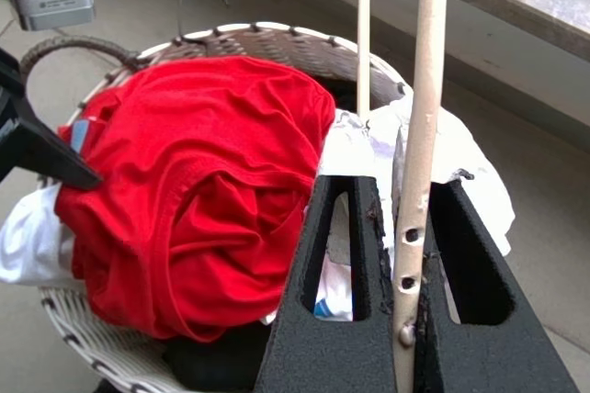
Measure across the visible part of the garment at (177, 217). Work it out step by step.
Physical span: about 22.7 cm
Edge pixels: (145, 331), (224, 57)
Span in pixels = sqrt((224 - 145)^2 + (331 - 57)^2) = 285 px
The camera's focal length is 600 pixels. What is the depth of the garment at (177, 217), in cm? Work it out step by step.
Depth = focal length * physical span / span in pixels = 600 * 22.7 / 285 = 47.8 cm
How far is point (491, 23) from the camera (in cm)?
65.8
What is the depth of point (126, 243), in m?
0.405
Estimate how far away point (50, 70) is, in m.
0.974
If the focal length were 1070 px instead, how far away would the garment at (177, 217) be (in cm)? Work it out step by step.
Depth = focal length * physical span / span in pixels = 1070 * 22.7 / 285 = 85.2 cm
